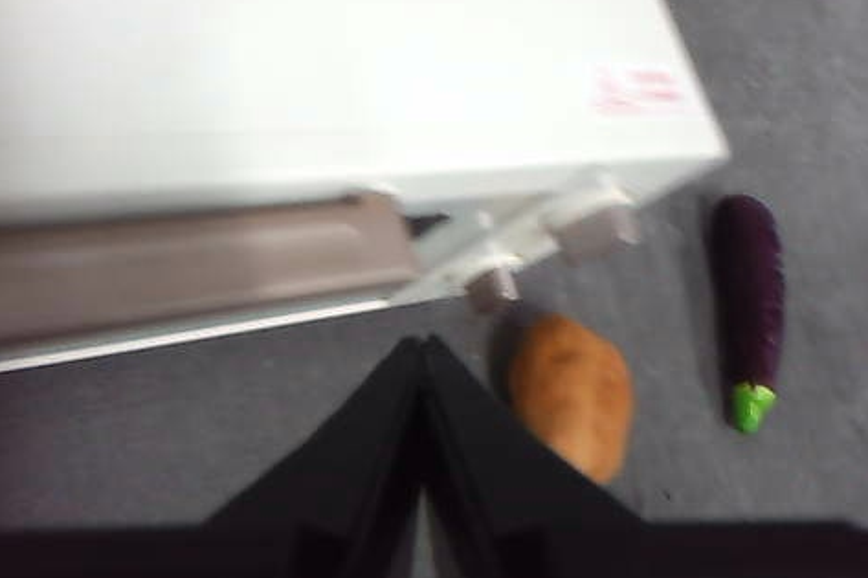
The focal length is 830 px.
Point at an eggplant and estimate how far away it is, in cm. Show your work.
Pixel: (745, 241)
Endpoints: (741, 194), (762, 419)
Span in the image = √((762 - 741)² + (419 - 194)²) = 226 px
Real span ≈ 15.9 cm
Distance from the camera = focal length × real span / span in the image = 830 × 15.9 / 226 = 58.4 cm
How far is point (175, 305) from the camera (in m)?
0.203
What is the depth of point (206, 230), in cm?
21.6
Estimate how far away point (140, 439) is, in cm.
36.6
